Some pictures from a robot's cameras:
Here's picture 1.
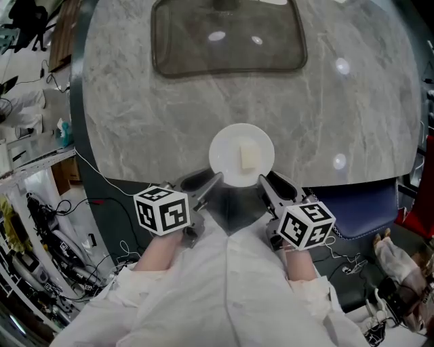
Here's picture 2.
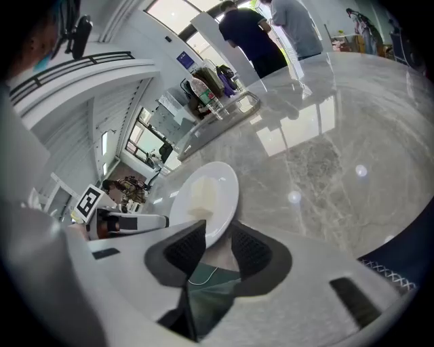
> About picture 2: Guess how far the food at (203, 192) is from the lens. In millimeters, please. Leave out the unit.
160
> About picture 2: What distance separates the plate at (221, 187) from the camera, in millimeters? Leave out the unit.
151
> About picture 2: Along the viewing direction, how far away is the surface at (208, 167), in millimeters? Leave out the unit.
194
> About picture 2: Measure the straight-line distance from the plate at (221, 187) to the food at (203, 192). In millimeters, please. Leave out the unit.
32
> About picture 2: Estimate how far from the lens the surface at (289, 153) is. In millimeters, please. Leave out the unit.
113
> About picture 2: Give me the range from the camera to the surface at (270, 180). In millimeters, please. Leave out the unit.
111
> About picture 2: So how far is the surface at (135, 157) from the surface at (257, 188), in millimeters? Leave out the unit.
6573
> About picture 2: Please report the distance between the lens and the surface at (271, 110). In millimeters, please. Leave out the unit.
192
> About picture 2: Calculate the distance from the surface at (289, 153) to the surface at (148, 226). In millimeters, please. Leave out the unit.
221
